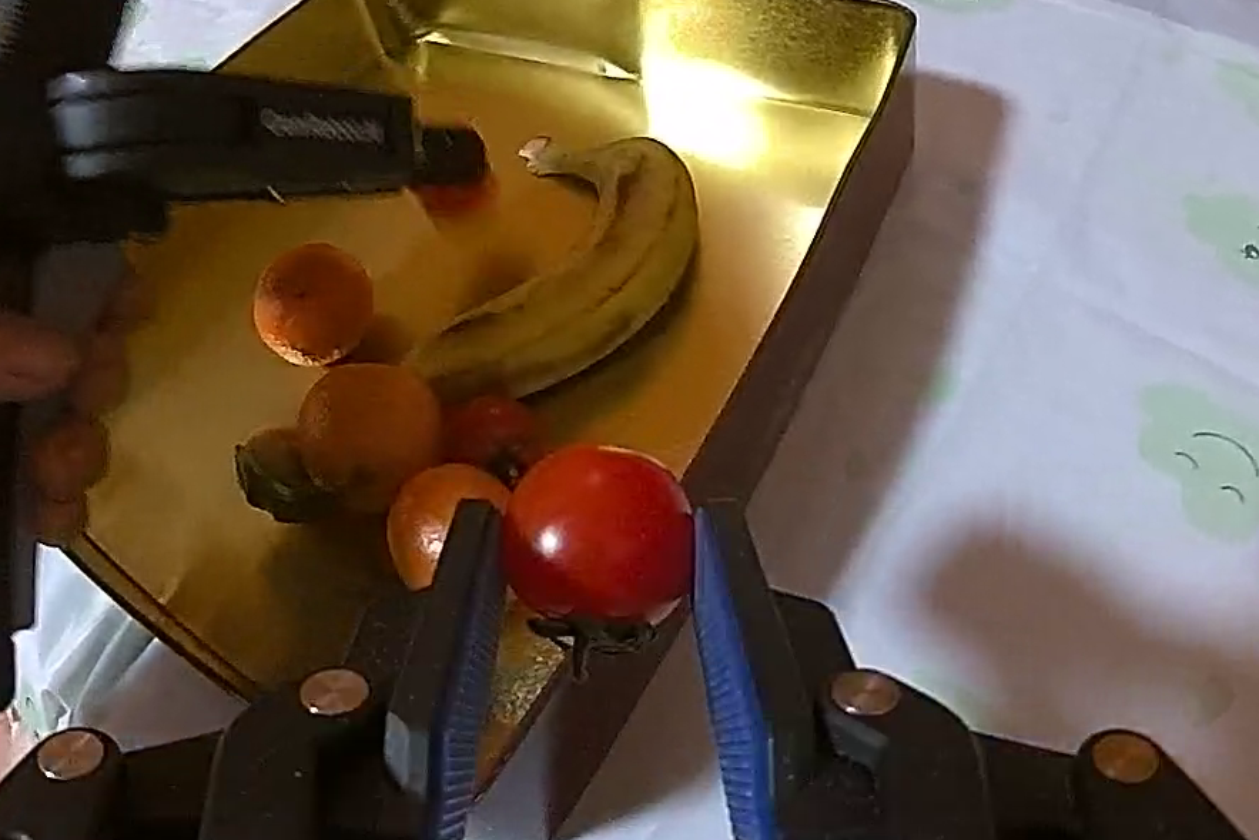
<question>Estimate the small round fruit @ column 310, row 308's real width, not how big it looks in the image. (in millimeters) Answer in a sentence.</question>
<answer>From the image, the width of the small round fruit @ column 310, row 308 is estimated at 40mm.</answer>
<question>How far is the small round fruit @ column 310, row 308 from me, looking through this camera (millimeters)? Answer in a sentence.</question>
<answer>The z-distance from the camera to the small round fruit @ column 310, row 308 is 265mm.</answer>
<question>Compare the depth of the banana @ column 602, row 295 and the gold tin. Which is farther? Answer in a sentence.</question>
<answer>Of the banana @ column 602, row 295 and the gold tin, the more remote from the camera is the gold tin.</answer>
